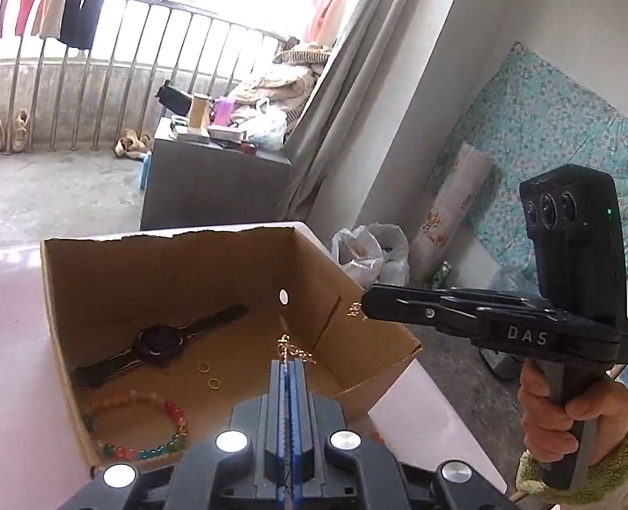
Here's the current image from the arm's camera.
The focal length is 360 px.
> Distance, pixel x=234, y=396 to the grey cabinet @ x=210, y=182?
50.6 in
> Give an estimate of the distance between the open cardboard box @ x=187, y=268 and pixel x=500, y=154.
80.9 in
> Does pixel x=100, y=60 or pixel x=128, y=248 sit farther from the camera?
Pixel x=100, y=60
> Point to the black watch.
x=159, y=343
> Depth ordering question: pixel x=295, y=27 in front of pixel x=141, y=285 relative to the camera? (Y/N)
N
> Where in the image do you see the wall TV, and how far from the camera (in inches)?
Can't see any wall TV
